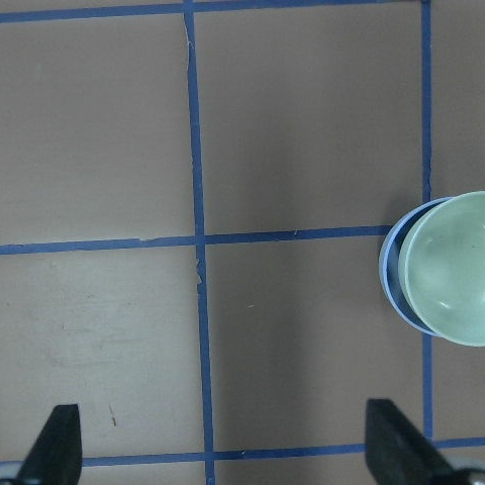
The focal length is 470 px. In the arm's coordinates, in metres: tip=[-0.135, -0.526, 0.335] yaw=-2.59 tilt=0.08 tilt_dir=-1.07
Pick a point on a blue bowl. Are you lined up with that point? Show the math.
Blue bowl: at (388, 260)
Where the gripper would land: (196, 288)
Gap right in the picture ~ 0.186 m
Gap up in the picture ~ 0.030 m
Picture right, in the arm's axes = (cos(yaw), sin(yaw)) = (cos(-2.59), sin(-2.59)) = (-0.852, -0.524)
Picture up, in the arm's axes = (-sin(yaw), cos(yaw)) = (0.524, -0.852)
Move = gap right * picture right + gap up * picture up = 0.186 * (-0.852, -0.524) + 0.030 * (0.524, -0.852) = (-0.143, -0.123) m
New position = tip + move = (-0.135, -0.526) + (-0.143, -0.123) = (-0.278, -0.649) m
Length of the move = sqrt((-0.143)**2 + (-0.123)**2) = 0.189 m
Lined up (within 0.02 m)? 0.189 >= 0.02, so no
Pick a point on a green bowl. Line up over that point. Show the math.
Green bowl: at (451, 258)
Where the gripper would land: (196, 288)
Gap right in the picture ~ 0.264 m
Gap up in the picture ~ 0.029 m
Picture right, in the arm's axes = (cos(yaw), sin(yaw)) = (cos(-2.59), sin(-2.59)) = (-0.852, -0.524)
Picture up, in the arm's axes = (-sin(yaw), cos(yaw)) = (0.524, -0.852)
Move = gap right * picture right + gap up * picture up = 0.264 * (-0.852, -0.524) + 0.029 * (0.524, -0.852) = (-0.210, -0.163) m
New position = tip + move = (-0.135, -0.526) + (-0.210, -0.163) = (-0.345, -0.689) m
Length of the move = sqrt((-0.210)**2 + (-0.163)**2) = 0.266 m
Already lined up (within 0.02 m)? 0.266 >= 0.02, so no
